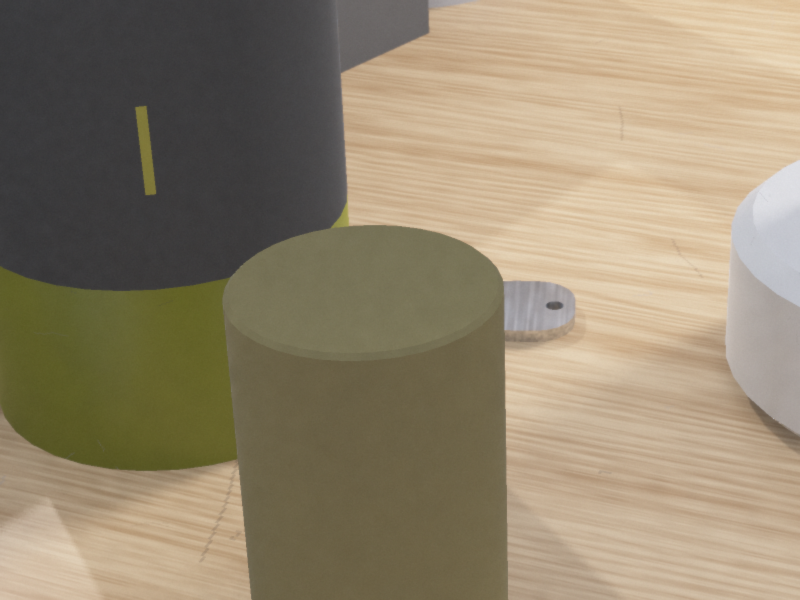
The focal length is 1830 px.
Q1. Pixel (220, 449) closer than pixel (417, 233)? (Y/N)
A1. N

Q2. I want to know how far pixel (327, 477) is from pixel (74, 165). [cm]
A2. The estimated distance from pixel (74, 165) to pixel (327, 477) is 11.5 cm.

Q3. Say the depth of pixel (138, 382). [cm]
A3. Pixel (138, 382) sits 34.8 cm from the camera.

